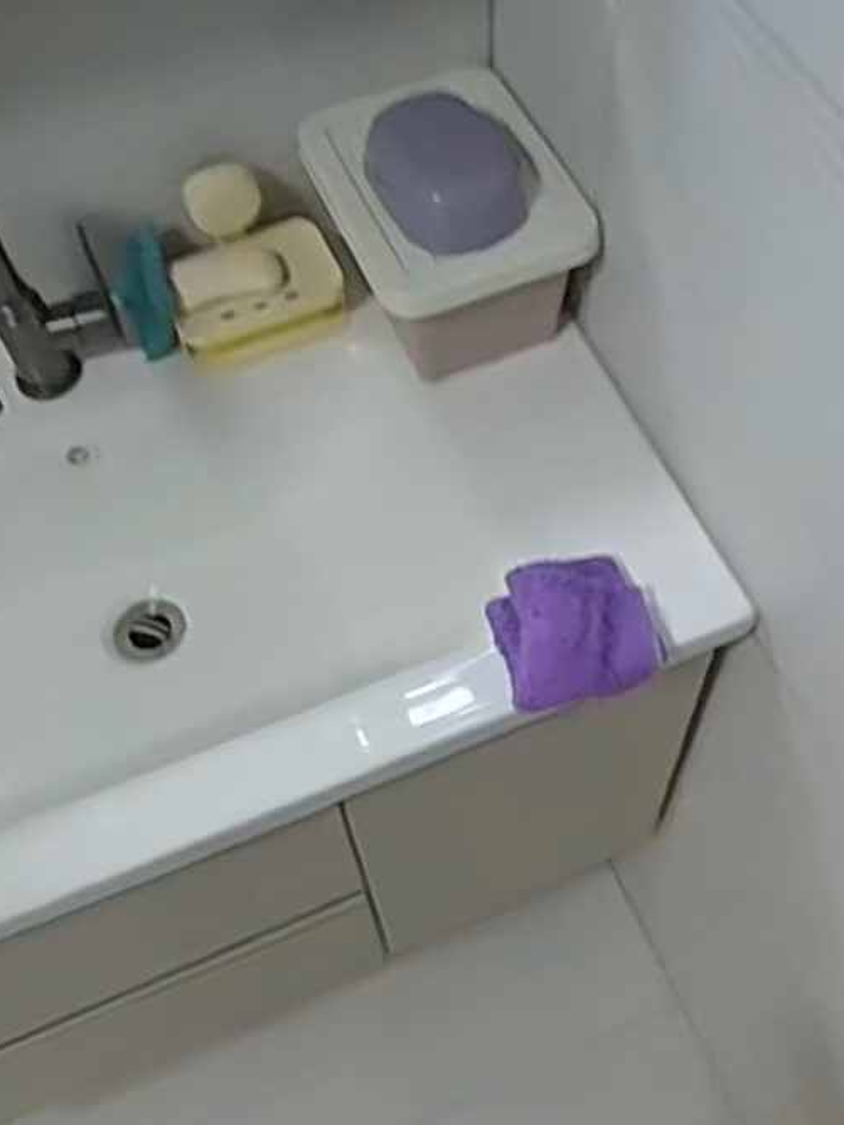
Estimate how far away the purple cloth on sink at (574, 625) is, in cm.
78.1
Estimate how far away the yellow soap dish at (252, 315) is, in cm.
92.5
